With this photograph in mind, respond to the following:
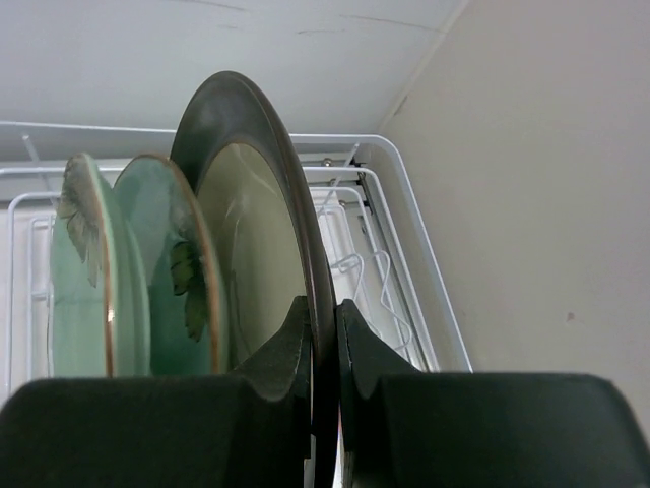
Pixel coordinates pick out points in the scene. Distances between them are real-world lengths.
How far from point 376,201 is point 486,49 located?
0.194 meters

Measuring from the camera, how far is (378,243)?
45.1 cm

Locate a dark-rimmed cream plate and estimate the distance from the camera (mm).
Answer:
(254, 234), 190 mm

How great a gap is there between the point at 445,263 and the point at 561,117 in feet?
0.588

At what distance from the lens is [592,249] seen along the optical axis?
0.286 metres

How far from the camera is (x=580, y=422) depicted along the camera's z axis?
32 millimetres

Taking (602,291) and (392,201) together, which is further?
(392,201)

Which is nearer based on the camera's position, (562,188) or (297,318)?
(297,318)

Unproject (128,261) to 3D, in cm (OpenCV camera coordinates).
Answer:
(-8.1, 0.5, 15.7)

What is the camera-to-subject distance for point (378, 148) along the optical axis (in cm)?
48.7

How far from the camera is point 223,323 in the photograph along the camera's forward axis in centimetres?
16.9

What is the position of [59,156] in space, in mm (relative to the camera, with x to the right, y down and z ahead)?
(-251, -85, 363)

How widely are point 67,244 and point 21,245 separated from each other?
0.095 m

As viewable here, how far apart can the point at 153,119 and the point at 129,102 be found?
0.029 meters

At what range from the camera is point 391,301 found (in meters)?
0.423

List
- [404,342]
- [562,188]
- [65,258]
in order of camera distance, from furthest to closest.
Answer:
[404,342] → [562,188] → [65,258]

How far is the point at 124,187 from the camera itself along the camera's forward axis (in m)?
0.234

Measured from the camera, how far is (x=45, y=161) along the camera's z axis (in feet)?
1.178
